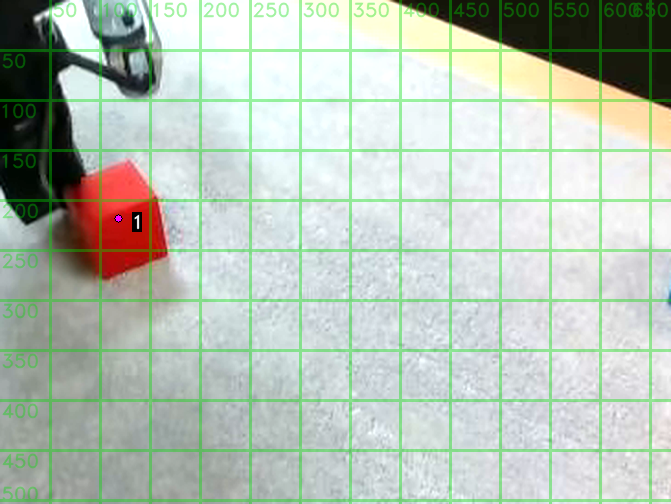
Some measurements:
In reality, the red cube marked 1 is 1.8 inches wide.
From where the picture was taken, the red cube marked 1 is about 22.6 inches away.
